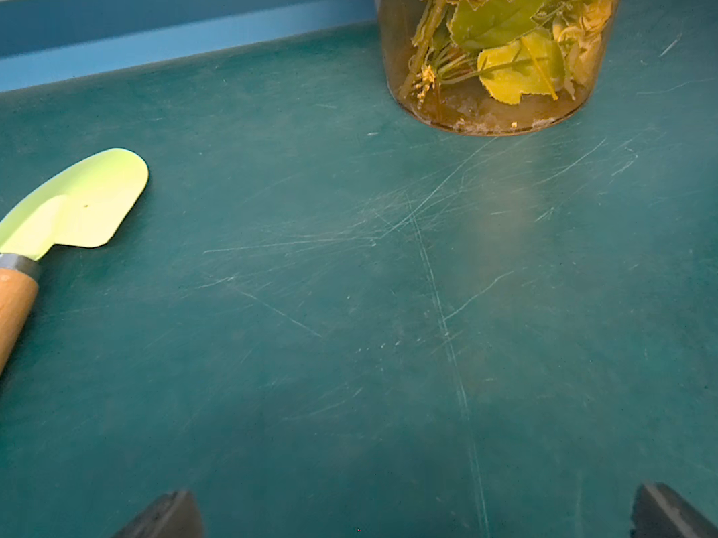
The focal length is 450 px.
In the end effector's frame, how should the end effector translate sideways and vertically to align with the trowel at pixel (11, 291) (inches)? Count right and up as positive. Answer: [-6.8, -1.0]
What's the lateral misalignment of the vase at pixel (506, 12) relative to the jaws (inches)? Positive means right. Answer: +1.6
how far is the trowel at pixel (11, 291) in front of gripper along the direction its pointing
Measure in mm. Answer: 96
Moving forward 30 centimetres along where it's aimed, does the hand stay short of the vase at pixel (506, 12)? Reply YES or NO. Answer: NO
